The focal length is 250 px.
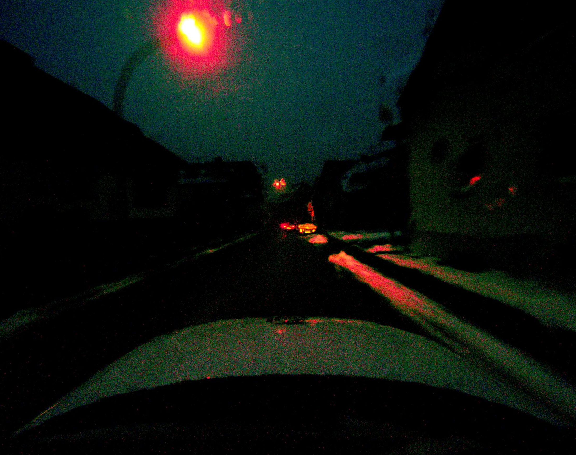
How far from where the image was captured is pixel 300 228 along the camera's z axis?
24.8 meters

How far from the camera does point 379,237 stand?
55.9ft

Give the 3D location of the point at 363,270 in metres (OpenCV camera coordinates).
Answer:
(2.01, 1.14, 6.89)

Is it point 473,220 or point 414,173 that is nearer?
point 473,220

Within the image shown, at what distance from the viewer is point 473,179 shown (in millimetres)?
6976

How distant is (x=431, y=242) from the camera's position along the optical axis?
8.41 meters

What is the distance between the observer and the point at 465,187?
7132mm

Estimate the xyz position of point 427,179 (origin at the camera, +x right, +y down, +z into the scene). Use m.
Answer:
(4.51, -1.56, 8.32)

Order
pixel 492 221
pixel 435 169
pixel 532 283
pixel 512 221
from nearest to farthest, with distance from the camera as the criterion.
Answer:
pixel 532 283 → pixel 512 221 → pixel 492 221 → pixel 435 169

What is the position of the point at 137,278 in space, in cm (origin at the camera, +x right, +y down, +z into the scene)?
(-403, 132, 670)

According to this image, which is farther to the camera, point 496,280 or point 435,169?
point 435,169

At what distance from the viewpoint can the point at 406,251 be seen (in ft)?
31.9

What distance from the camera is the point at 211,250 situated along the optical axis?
12410 mm

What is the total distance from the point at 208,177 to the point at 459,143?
108 feet

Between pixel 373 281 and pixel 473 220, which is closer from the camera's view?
pixel 373 281

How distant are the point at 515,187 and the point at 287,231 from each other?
2850 cm

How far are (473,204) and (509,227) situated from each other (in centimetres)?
105

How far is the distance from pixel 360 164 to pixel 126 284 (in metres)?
28.2

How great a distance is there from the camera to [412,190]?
29.8 feet

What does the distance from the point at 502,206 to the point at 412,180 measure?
10.6 feet

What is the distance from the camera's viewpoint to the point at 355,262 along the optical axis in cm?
824

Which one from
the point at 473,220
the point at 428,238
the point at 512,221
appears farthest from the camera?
the point at 428,238

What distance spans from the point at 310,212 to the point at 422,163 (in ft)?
130
